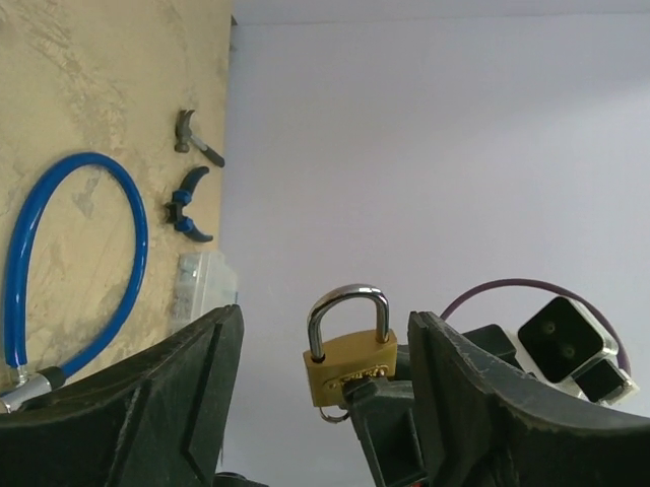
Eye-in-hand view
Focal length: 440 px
Seen from the camera, the padlock located at (352,363) lies at a depth of 6.6 inches.
The distance from the camera to the spot at pixel (519,72) is 31.5 inches.
The distance of the spot at pixel (519,72) from the padlock located at (352,363) is about 32.1 inches.
The camera sees the spot at pixel (222,421) at a depth of 5.0 inches.
In this image, the depth of the spot at pixel (113,464) is roughly 2.6 inches.
Between the spot at pixel (561,189) and the spot at pixel (334,341), the nearer to the camera turns out to be the spot at pixel (334,341).
The estimated depth of the spot at pixel (71,238) from the camera is 15.9 inches.
